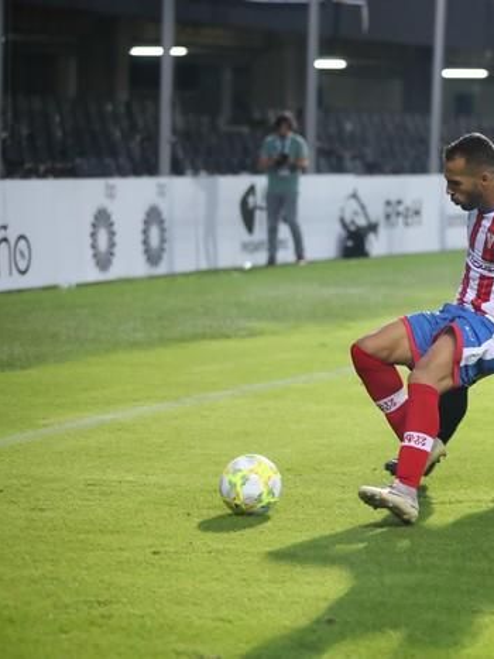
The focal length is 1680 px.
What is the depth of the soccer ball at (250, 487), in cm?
683.6
